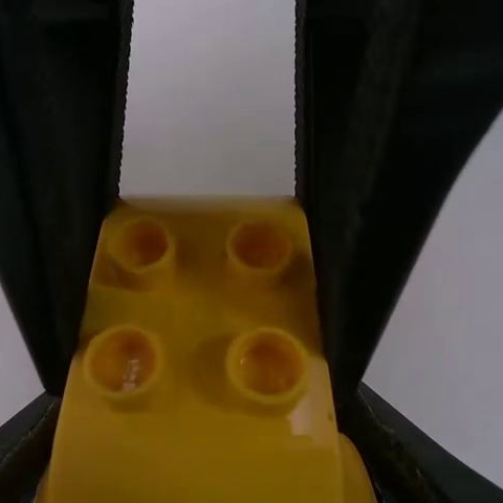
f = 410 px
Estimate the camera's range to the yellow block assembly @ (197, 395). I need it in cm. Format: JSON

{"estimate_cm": 6}

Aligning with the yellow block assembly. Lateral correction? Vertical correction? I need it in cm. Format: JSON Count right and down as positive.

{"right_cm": 0, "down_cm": -3}

